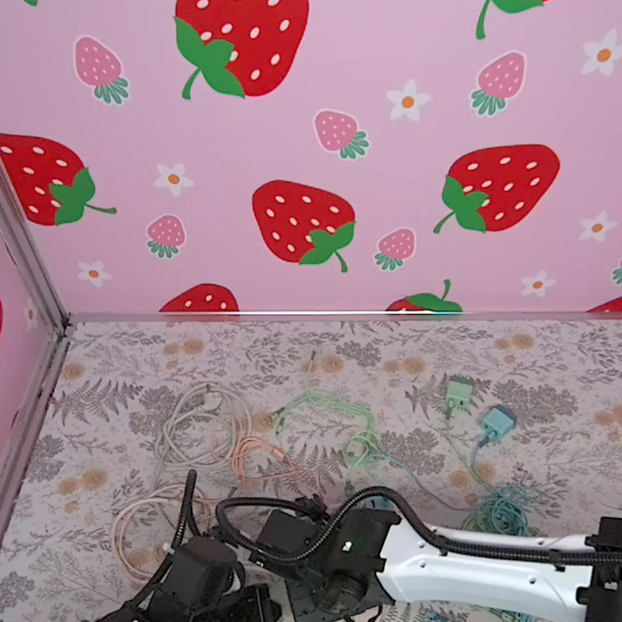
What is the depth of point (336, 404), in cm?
111.5
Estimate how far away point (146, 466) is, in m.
1.035
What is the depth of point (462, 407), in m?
1.107
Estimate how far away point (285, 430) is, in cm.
107.7
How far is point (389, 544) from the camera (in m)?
0.581
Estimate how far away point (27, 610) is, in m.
0.891
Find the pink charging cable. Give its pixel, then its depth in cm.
(238, 459), 101.8 cm
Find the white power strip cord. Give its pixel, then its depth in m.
(204, 423), 1.092 m
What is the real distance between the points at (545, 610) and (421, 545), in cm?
11.2
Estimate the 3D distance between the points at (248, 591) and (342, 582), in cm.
21.8
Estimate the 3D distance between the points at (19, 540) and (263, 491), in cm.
36.3
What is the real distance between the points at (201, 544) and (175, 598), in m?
0.063
